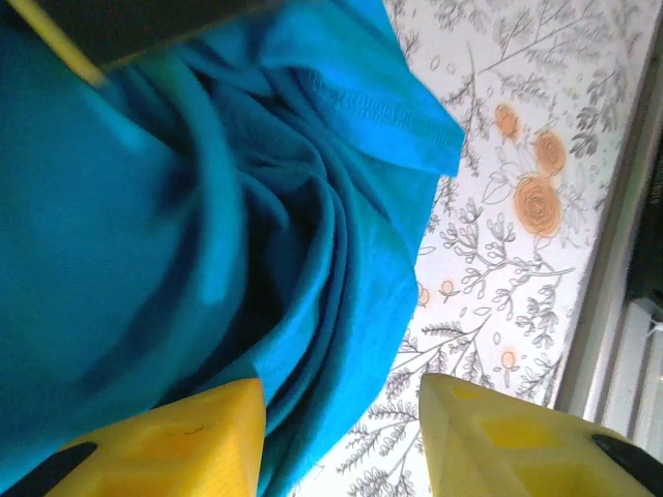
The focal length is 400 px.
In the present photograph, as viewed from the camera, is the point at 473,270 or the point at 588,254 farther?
the point at 588,254

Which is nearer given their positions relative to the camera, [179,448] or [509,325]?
[179,448]

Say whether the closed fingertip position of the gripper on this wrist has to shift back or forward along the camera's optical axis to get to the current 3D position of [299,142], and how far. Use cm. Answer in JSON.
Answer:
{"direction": "forward", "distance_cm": 4.1}

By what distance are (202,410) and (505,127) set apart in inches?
9.42

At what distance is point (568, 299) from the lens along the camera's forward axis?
245mm

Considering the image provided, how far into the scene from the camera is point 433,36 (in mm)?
236

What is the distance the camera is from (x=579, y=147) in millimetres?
273

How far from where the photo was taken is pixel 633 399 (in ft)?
0.836

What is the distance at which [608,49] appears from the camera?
30.6cm

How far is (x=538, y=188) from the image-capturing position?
250mm

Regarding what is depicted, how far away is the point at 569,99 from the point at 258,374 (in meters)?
0.287

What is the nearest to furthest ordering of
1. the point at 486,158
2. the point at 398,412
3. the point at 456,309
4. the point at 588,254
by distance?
the point at 398,412 < the point at 456,309 < the point at 486,158 < the point at 588,254

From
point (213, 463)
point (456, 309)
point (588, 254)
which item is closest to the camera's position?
point (213, 463)

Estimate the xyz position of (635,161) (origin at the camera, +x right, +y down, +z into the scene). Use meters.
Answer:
(0.223, -0.066, 0.297)

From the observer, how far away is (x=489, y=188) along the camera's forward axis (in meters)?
0.234

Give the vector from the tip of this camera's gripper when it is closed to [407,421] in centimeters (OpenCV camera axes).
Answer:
(3.2, 4.7, 9.6)

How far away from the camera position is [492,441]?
0.066 meters

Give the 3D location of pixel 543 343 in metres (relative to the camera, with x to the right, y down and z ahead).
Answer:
(0.120, 0.054, 0.232)

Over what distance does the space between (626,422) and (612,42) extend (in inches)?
10.91

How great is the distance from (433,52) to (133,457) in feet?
0.797

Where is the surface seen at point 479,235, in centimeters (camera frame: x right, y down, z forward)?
(8.0, -0.8, 22.5)

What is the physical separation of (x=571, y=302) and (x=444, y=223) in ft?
0.337

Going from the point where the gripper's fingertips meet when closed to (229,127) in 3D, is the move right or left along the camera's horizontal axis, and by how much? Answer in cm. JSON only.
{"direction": "left", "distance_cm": 3.8}

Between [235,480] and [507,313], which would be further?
[507,313]

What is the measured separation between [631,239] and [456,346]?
6.75 inches

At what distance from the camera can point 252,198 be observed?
129mm

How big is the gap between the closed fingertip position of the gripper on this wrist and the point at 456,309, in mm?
132
